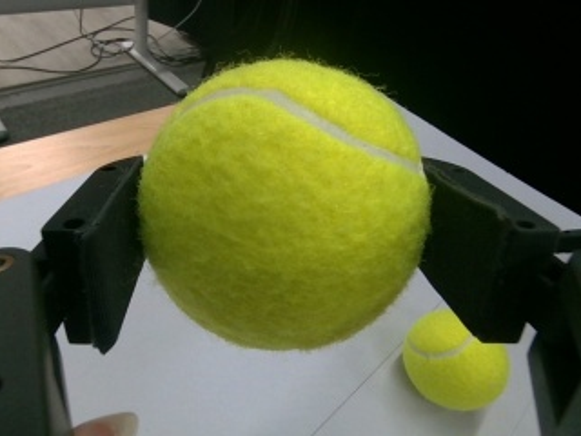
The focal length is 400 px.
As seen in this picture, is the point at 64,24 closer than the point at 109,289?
No

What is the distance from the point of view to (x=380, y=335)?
0.327 meters

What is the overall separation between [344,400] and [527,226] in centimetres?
23.4

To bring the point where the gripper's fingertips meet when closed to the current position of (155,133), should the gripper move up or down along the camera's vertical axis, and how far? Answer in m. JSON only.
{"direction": "up", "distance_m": 0.100}

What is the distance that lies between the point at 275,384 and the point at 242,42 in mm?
1788

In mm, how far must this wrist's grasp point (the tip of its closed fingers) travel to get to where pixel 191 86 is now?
1972

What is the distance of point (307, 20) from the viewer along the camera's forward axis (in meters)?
1.492

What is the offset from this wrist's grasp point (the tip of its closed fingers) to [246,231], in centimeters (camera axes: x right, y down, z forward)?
(-0.3, 0.7, -2.9)

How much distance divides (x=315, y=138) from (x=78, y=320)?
6.1cm

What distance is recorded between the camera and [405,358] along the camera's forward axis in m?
0.291

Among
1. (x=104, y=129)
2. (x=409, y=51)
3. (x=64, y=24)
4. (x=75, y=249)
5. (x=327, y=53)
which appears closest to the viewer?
(x=75, y=249)

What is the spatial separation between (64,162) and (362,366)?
354mm

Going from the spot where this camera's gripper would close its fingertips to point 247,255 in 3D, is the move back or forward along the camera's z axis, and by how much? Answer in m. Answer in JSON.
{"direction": "back", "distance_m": 0.028}

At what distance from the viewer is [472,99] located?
1.130m

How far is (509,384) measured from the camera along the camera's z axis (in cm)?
32.9

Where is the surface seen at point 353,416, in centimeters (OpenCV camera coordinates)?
(4.2, 13.6, 27.3)

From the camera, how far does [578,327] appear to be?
0.068m

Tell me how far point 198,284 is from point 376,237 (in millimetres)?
40

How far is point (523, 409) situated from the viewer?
1.039 feet

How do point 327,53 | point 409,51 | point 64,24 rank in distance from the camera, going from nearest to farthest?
point 409,51
point 327,53
point 64,24

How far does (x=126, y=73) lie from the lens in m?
1.865

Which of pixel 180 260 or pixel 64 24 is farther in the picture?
pixel 64 24

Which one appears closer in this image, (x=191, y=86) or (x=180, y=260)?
(x=180, y=260)

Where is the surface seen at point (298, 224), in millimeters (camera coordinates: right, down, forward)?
(1, 1, 78)

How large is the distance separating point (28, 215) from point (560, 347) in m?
0.363

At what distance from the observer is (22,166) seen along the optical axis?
37.9 cm

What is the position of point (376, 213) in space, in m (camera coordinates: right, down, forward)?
(0.017, -0.001, 0.082)
